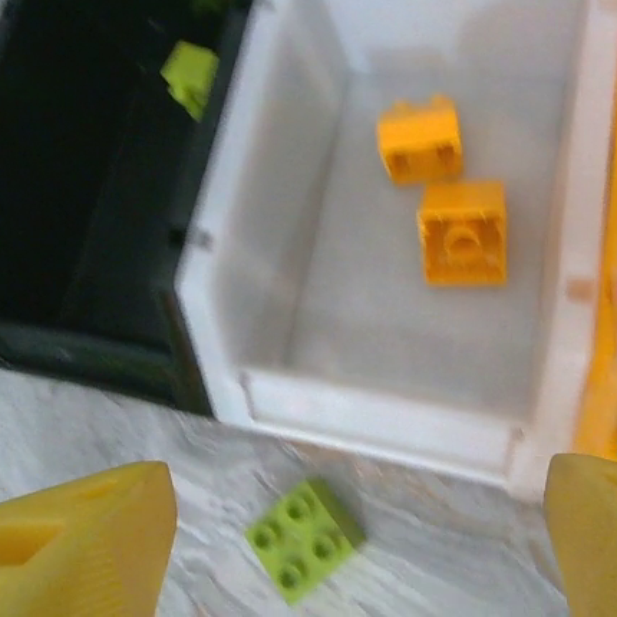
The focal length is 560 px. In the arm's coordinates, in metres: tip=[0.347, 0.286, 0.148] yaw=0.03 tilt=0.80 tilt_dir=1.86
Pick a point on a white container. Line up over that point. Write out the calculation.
White container: pixel (325, 340)
Where the gripper would land: (439, 472)
Gap right in the picture: about -0.048 m
Gap up in the picture: about 0.053 m
Picture right, in the arm's axes = (cos(yaw), sin(yaw)) = (cos(0.03), sin(0.03)) = (1.000, 0.030)
Picture up, in the arm's axes = (-sin(yaw), cos(yaw)) = (-0.030, 1.000)
Move = gap right * picture right + gap up * picture up = -0.048 * (1.000, 0.030) + 0.053 * (-0.030, 1.000) = (-0.050, 0.052) m
New position = tip + move = (0.347, 0.286) + (-0.050, 0.052) = (0.297, 0.338) m
Distance to move = sqrt((-0.050)^2 + 0.052^2) = 0.072 m
Lined up to begin with (within 0.02 m)? 0.072 >= 0.02, so no
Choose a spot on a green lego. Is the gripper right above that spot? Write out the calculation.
Green lego: pixel (309, 534)
Where the gripper would land: (439, 472)
Gap right in the picture: about -0.050 m
Gap up in the picture: about -0.021 m
Picture right, in the arm's axes = (cos(yaw), sin(yaw)) = (cos(0.03), sin(0.03)) = (1.000, 0.030)
Picture up, in the arm's axes = (-sin(yaw), cos(yaw)) = (-0.030, 1.000)
Move = gap right * picture right + gap up * picture up = -0.050 * (1.000, 0.030) + (-0.021) * (-0.030, 1.000) = (-0.049, -0.023) m
New position = tip + move = (0.347, 0.286) + (-0.049, -0.023) = (0.298, 0.263) m
Distance to move = sqrt((-0.049)^2 + (-0.023)^2) = 0.054 m
Lined up (within 0.02 m)? 0.054 >= 0.02, so no
